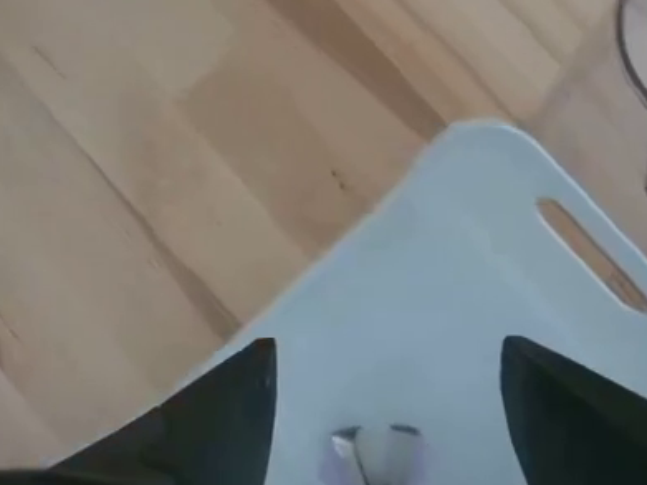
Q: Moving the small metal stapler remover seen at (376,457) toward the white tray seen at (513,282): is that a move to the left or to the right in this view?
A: Right.
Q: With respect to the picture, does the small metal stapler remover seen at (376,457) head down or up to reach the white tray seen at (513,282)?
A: Up.
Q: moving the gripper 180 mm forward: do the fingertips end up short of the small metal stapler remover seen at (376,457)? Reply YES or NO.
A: NO.
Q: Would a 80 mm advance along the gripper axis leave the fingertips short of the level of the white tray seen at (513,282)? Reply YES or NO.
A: YES.
